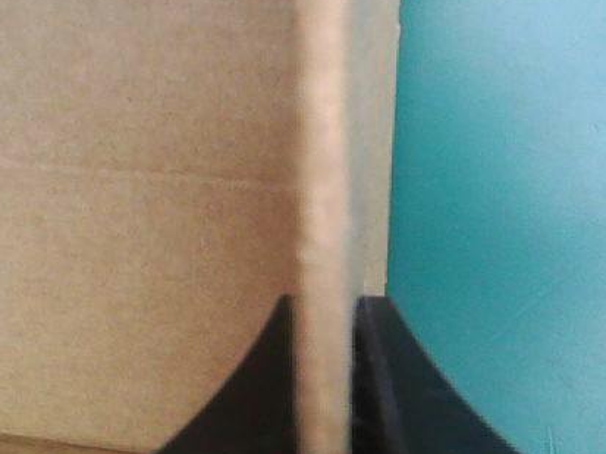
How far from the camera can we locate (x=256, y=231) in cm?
18.7

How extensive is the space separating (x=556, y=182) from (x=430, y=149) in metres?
0.03

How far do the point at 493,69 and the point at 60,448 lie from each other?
0.499 ft

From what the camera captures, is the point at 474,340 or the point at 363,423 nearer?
the point at 363,423

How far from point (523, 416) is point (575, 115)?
77 mm

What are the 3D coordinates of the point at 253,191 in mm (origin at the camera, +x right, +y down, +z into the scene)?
(-13, -9, 186)

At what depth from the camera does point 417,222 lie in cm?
18.4

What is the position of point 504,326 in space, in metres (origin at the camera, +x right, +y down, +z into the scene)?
(0.051, 0.025, 0.185)

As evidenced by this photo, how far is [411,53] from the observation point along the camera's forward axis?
0.18 m

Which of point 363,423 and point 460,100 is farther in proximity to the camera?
point 460,100

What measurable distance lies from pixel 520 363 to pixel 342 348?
0.10m

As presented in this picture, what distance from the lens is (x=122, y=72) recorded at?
18.6 cm

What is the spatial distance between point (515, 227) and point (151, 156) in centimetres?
9.5

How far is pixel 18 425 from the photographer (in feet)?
0.69

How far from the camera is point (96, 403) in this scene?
20.5 cm

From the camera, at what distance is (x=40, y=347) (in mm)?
206

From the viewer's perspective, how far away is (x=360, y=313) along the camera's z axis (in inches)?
4.37

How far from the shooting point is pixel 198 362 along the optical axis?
0.644 feet

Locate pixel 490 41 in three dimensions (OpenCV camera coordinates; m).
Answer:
(0.046, -0.045, 0.173)

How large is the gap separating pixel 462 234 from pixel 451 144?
2.3 centimetres

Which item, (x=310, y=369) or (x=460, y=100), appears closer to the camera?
(x=310, y=369)
